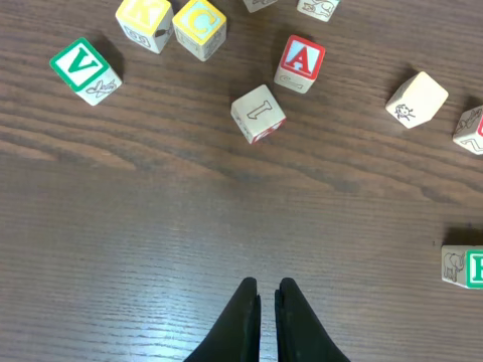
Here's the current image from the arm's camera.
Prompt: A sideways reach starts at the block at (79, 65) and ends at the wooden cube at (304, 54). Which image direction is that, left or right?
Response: right

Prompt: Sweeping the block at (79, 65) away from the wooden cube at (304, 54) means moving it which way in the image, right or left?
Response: left

